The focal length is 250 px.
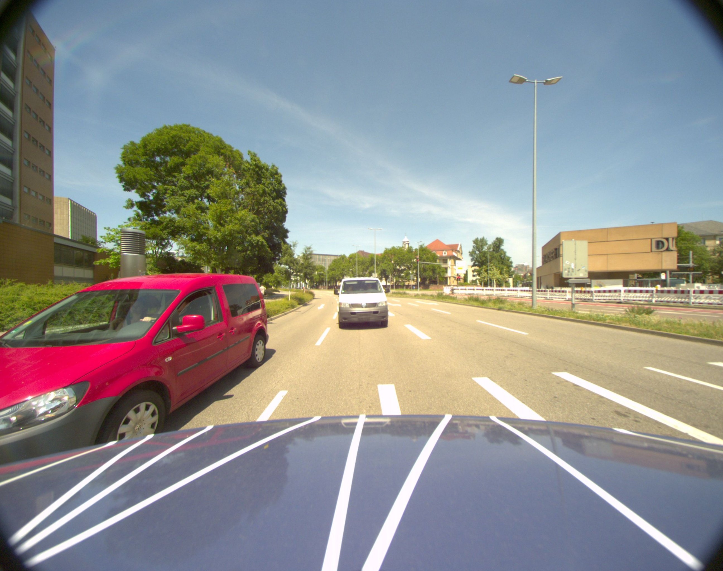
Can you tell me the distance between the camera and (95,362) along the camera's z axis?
2.30 m

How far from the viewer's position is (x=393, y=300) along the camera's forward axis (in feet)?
86.9

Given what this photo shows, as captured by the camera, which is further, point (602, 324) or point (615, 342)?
point (602, 324)

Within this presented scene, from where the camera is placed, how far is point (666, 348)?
597cm

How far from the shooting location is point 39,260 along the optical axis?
16133mm

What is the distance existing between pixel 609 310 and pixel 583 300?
980 centimetres

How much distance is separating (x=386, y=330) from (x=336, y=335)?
1976 millimetres

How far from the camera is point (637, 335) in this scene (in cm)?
716

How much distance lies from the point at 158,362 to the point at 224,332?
1238mm

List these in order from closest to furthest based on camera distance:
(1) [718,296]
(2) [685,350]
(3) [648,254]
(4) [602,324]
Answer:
(2) [685,350] < (4) [602,324] < (1) [718,296] < (3) [648,254]

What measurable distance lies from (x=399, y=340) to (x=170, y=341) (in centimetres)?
602

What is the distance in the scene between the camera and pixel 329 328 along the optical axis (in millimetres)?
10455

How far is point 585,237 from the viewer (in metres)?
28.3

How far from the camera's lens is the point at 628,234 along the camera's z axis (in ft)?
87.8

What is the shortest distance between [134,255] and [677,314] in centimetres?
2720

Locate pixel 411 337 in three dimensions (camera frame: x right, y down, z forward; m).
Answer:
(1.53, 1.56, 8.08)

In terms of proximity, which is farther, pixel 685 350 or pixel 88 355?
pixel 685 350

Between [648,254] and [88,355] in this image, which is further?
[648,254]

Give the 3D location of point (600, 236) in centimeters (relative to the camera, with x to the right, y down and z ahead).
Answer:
(2595, -564, 2778)

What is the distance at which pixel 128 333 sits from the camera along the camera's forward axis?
140 inches

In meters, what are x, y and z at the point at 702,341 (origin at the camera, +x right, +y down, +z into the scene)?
(8.10, 1.25, 6.05)

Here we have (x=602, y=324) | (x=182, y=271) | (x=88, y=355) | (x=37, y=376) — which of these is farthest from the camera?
(x=182, y=271)

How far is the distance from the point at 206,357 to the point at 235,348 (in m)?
0.76
